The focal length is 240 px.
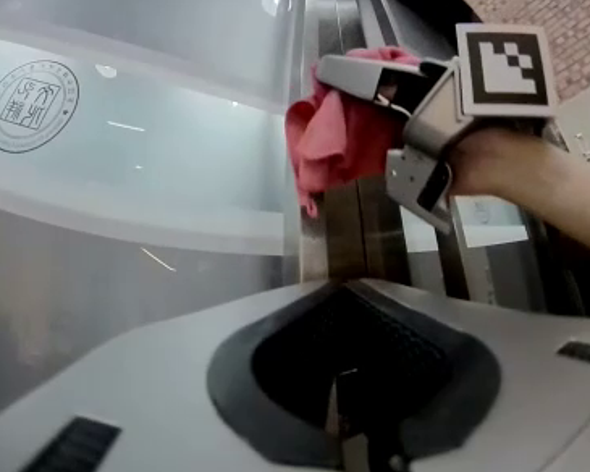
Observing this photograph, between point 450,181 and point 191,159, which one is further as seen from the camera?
point 191,159

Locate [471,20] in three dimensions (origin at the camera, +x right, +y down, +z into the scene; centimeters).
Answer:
(99.3, -116.1, 78.3)

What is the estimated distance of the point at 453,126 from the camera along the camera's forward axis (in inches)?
4.93

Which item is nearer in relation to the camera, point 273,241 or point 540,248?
point 273,241

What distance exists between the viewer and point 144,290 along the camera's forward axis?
0.232 m

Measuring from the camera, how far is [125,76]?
23.5cm

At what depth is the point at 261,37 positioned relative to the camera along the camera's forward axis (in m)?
0.335

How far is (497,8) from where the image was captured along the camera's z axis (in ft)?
3.131

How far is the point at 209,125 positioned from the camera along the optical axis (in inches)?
11.00

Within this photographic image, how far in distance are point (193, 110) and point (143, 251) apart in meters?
0.177

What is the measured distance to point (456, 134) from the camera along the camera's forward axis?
12.6cm

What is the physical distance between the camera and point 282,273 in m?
0.293

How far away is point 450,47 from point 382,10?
0.799 metres

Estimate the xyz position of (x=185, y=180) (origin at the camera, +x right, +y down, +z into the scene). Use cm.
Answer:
(-12.4, -5.7, 26.1)

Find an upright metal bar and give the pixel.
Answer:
(307,26)

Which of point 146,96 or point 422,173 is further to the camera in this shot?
point 146,96

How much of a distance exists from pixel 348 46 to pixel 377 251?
0.448 metres

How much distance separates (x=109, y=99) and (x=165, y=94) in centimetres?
7.0
